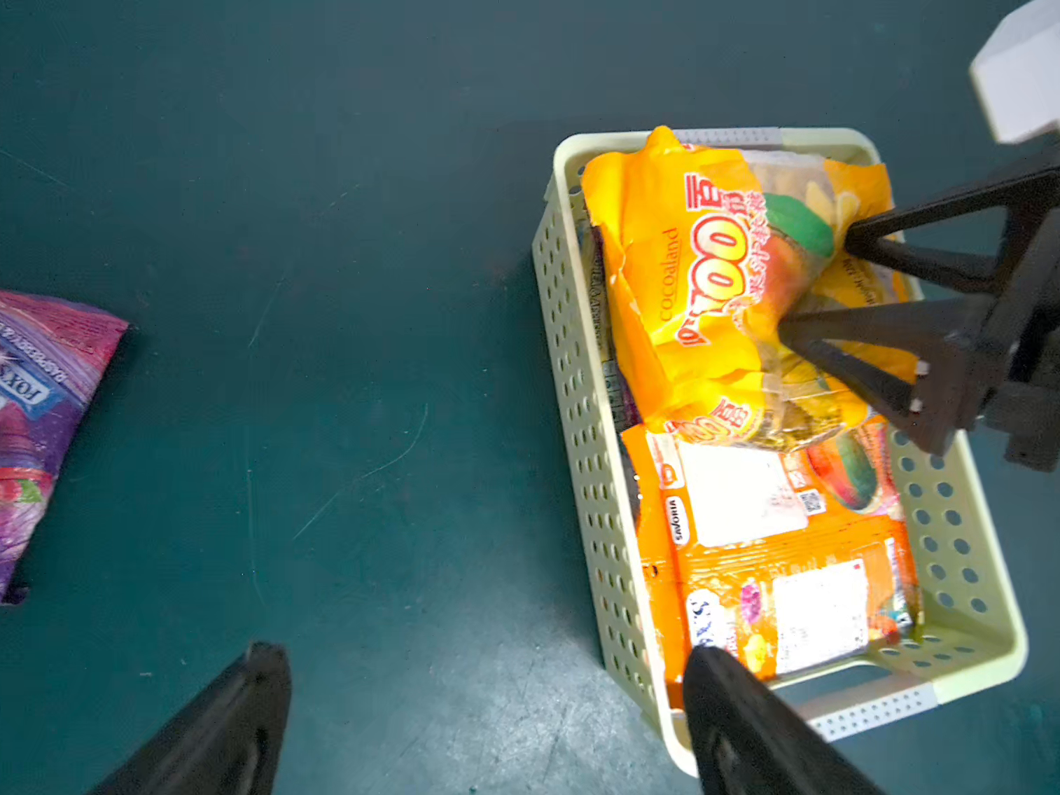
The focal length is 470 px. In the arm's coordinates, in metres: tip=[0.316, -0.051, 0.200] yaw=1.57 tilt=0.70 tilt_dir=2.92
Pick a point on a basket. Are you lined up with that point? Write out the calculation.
Basket: at (963, 655)
Going straight down, the gripper lands at: (429, 570)
Error right in the image ≈ 0.278 m
Error up in the image ≈ -0.040 m
Image right, in the arm's axes = (cos(yaw), sin(yaw)) = (cos(1.57), sin(1.57)) = (0.001, 1.000)
Image up, in the arm's axes = (-sin(yaw), cos(yaw)) = (-1.000, 0.001)
Move = error right × image right + error up × image up = 0.278 × (0.001, 1.000) + (-0.040) × (-1.000, 0.001) = (0.040, 0.278) m
Target = tip + move = (0.316, -0.051) + (0.040, 0.278) = (0.356, 0.227) m
Length of the move = √(0.040² + 0.278²) = 0.281 m
Lined up (within 0.02 m)? 0.281 ≥ 0.02, so no
